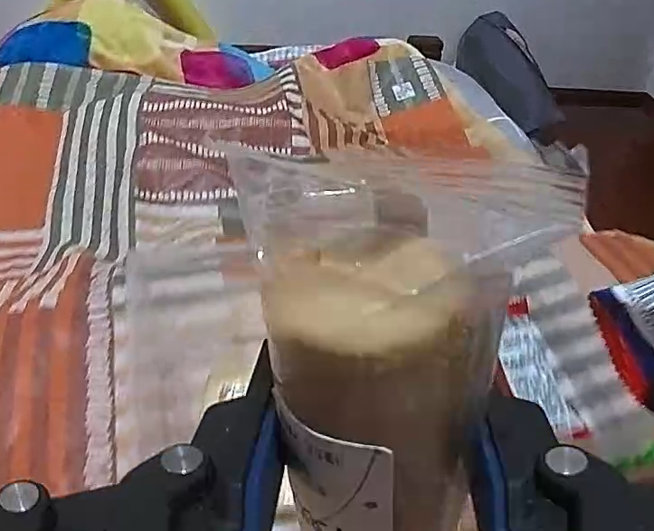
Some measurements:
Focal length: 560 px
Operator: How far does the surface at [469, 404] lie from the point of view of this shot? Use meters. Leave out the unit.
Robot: 0.090
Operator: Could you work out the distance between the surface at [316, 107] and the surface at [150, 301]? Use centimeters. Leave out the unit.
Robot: 41.5
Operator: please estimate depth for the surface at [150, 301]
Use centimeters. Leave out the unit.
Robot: 35.3
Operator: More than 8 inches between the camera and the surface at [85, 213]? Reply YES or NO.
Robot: YES
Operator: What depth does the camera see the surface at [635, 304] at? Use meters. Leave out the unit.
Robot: 0.152
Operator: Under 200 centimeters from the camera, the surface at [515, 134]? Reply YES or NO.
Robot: YES
